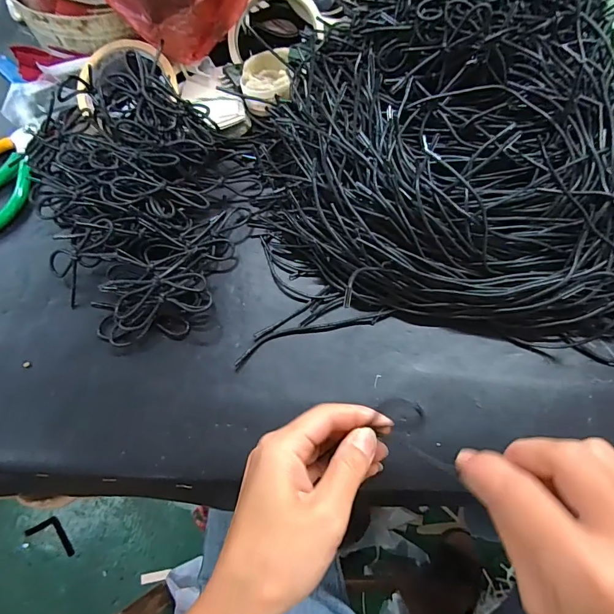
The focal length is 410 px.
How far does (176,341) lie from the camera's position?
0.312m

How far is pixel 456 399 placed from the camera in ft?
0.940

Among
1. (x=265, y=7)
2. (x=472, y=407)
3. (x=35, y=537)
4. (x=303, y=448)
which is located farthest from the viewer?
(x=35, y=537)

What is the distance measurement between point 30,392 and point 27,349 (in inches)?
1.35

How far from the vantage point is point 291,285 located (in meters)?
0.326

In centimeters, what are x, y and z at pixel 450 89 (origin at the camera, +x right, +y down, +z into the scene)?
(11.4, -17.3, 32.5)

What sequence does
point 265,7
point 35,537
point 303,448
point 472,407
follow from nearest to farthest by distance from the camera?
1. point 303,448
2. point 472,407
3. point 265,7
4. point 35,537

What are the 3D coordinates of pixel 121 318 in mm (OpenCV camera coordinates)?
(-139, 9, 305)

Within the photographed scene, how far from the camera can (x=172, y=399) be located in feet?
0.972

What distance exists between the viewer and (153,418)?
294 mm

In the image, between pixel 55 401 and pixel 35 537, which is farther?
pixel 35 537

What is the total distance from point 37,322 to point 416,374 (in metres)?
0.299

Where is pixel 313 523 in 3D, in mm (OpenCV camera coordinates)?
(3, 103, 194)

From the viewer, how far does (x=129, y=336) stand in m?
0.312

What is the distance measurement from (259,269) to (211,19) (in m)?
0.236

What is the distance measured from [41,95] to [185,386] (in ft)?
1.029

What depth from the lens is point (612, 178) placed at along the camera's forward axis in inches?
11.16

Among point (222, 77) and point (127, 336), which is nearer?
point (127, 336)

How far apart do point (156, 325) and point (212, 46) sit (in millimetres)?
272

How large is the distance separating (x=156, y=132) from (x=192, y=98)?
70 mm

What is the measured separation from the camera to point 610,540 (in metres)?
0.151

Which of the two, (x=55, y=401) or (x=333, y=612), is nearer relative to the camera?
(x=55, y=401)

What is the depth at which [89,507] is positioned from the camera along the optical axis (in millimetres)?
925
